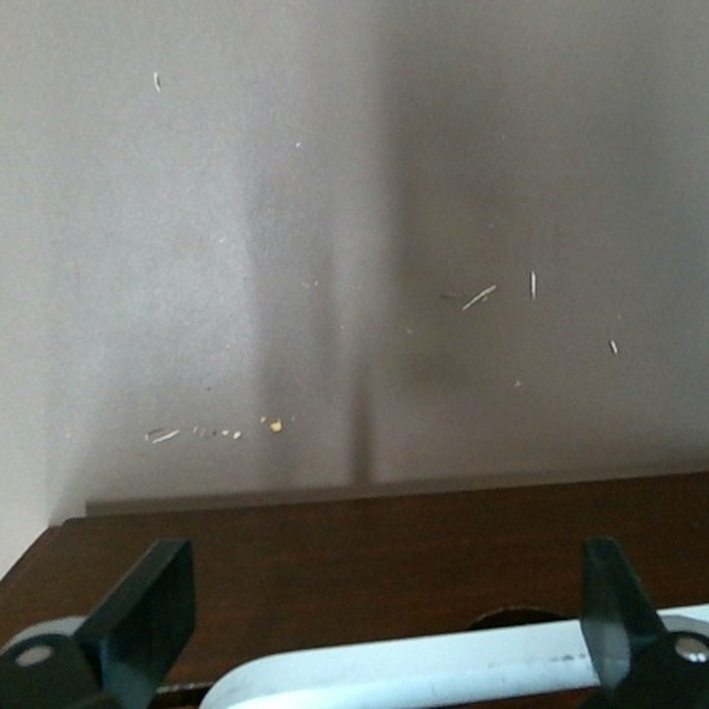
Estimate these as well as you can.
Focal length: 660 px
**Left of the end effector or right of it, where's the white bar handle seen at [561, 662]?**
right

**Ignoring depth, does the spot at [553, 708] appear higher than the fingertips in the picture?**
no

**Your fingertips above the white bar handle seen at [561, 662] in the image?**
yes

